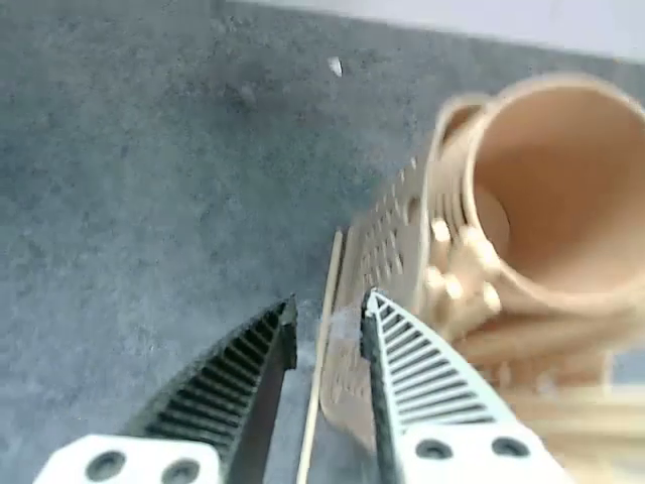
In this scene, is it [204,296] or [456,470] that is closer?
[456,470]

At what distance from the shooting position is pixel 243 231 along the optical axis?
303 millimetres

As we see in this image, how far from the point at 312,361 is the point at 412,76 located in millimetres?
223

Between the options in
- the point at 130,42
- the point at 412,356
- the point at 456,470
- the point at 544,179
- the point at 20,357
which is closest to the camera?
the point at 456,470

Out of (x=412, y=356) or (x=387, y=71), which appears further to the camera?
(x=387, y=71)

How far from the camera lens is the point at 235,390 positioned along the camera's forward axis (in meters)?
0.095

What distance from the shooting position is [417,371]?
99mm

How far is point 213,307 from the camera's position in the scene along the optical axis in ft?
0.948

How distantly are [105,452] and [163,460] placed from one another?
0.033ft

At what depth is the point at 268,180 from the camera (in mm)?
314

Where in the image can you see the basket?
(388,253)

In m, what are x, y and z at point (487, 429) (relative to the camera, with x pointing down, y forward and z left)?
(0.033, 0.079, -0.028)

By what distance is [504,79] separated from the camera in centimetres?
36.0

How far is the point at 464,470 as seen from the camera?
7.1 cm

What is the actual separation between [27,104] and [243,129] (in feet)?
0.463

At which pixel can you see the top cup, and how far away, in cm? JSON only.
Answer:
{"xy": [549, 202], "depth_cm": 19.1}

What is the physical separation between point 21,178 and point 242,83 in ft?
0.515

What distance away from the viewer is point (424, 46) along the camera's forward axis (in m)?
0.356

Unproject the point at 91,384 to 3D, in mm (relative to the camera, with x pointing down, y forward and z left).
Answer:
(85, 269, 136)
